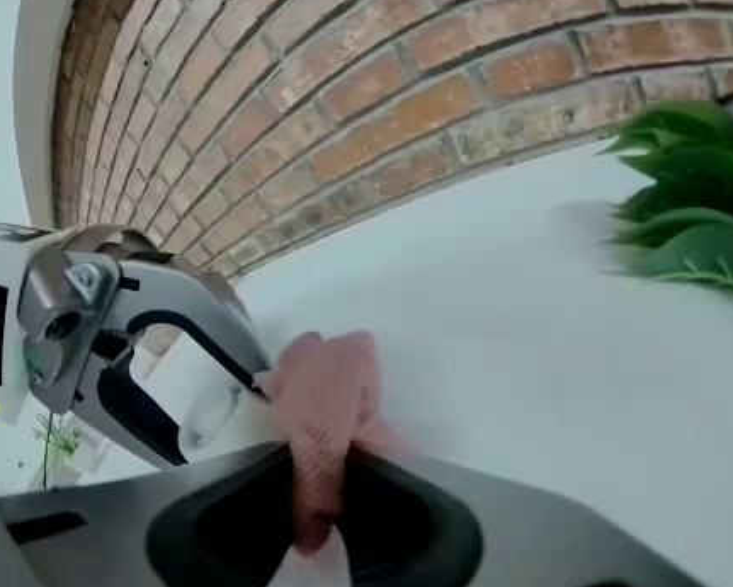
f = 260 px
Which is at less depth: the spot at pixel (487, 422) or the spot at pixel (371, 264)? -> The spot at pixel (487, 422) sits closer.
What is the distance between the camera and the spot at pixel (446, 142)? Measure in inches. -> 11.4 inches, roughly.
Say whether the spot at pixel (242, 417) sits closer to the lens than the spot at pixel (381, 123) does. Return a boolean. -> True
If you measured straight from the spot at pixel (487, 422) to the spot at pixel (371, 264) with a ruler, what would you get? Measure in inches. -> roughly 7.8 inches
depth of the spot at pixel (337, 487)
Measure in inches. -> The depth is 3.2 inches.
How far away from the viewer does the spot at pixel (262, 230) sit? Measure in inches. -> About 17.8 inches from the camera.
